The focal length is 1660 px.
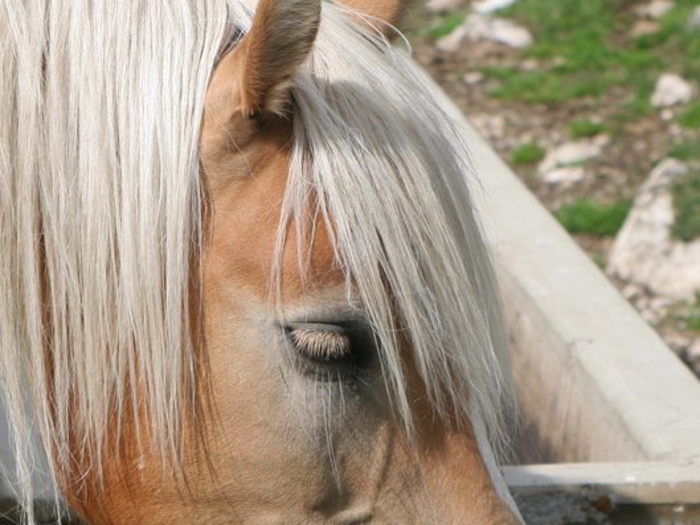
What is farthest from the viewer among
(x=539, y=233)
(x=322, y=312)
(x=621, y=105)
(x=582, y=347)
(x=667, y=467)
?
(x=621, y=105)

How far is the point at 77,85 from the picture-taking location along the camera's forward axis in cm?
194

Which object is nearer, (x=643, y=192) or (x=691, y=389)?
(x=691, y=389)

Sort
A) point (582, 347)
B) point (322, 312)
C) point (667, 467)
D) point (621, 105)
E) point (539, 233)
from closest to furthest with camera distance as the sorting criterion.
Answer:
point (322, 312) < point (667, 467) < point (582, 347) < point (539, 233) < point (621, 105)

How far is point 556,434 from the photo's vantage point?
4.31m

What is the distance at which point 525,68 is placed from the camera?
723 centimetres

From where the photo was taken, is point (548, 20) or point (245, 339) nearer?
point (245, 339)

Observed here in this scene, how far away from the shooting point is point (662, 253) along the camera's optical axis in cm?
555

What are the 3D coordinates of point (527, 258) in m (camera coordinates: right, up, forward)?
(0.50, 0.01, 4.73)

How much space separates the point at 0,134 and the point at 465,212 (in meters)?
0.56

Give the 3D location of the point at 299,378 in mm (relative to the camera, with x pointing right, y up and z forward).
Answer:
(-59, -138, 1963)

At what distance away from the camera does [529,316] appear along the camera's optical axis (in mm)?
4511

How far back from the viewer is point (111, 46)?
6.39 feet

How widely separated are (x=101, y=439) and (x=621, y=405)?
2.01m

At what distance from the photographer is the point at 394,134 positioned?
1.99 meters

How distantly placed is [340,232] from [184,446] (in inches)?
13.1

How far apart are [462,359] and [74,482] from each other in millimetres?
527

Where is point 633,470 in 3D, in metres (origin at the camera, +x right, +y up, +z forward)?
(0.57, -0.42, 3.41)

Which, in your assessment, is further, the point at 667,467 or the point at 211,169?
the point at 667,467

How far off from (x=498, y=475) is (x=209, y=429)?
38 centimetres

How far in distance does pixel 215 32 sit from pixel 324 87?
0.15 m

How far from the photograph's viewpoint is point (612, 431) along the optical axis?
386 cm

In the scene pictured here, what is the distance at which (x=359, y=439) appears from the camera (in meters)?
2.00
